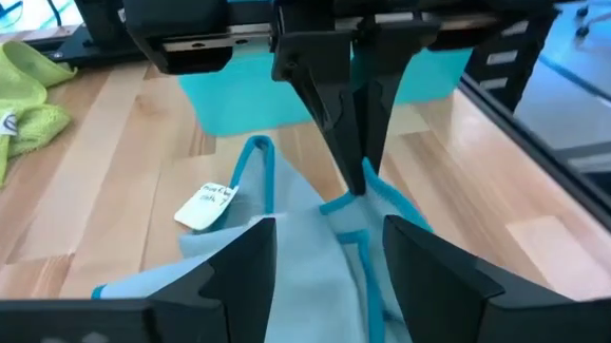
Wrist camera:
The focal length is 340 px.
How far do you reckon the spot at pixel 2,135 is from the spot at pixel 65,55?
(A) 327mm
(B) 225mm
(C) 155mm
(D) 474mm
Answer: (C) 155mm
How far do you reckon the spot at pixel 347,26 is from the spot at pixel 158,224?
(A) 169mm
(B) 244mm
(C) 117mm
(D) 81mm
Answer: (A) 169mm
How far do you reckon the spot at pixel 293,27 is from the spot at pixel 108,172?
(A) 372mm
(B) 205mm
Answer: (B) 205mm
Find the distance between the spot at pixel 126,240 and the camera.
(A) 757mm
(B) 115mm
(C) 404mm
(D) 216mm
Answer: (D) 216mm
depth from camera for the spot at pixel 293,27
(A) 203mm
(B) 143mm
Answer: (B) 143mm
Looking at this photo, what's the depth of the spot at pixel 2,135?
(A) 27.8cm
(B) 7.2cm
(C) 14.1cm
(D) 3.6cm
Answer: (A) 27.8cm
